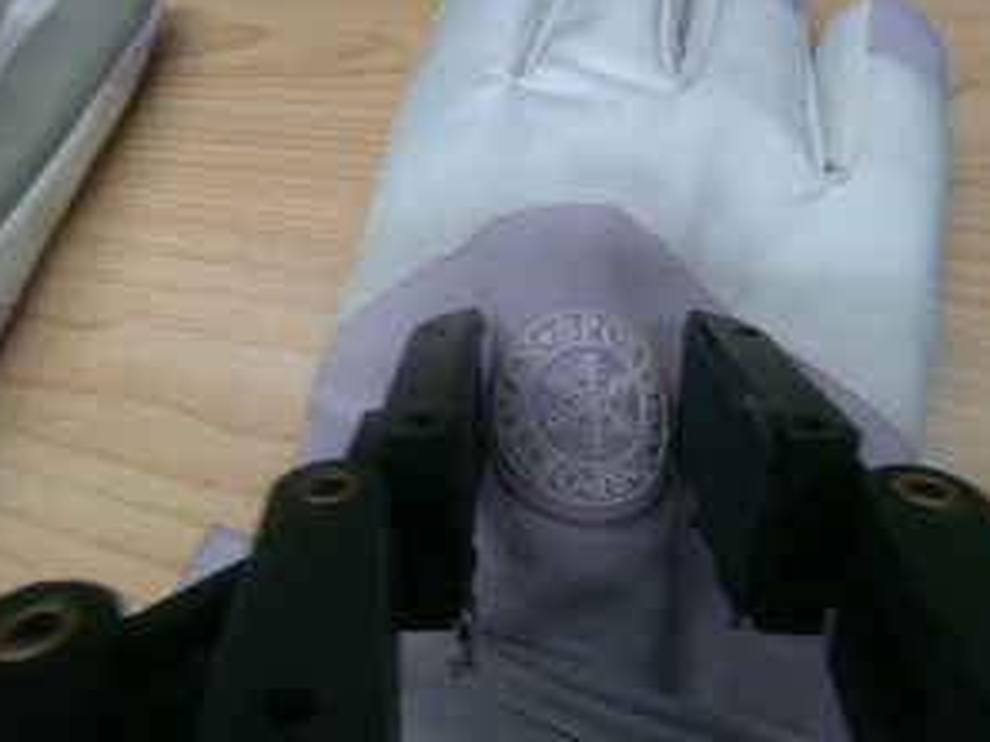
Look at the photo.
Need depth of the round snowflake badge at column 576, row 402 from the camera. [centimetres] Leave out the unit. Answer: 9.6
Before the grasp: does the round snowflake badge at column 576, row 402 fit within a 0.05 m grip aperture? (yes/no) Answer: yes
